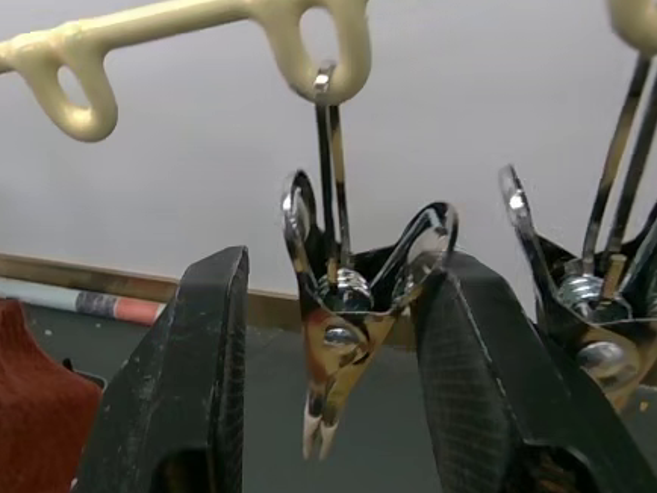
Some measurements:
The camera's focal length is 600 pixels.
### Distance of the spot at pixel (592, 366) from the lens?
I'd say 9.1 cm.

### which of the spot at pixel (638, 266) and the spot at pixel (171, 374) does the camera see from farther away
Probably the spot at pixel (638, 266).

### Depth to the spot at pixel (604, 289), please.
The camera is 9.1 cm from the spot at pixel (604, 289).

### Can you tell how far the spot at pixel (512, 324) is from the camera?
About 7.7 cm.

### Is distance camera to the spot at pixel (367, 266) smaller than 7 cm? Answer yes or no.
No.

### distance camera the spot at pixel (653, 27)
The spot at pixel (653, 27) sits about 8.2 cm away.

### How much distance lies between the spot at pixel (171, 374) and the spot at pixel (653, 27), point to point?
Roughly 7.8 cm.

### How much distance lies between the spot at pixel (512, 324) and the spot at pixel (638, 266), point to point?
Around 2.8 cm, point to point.

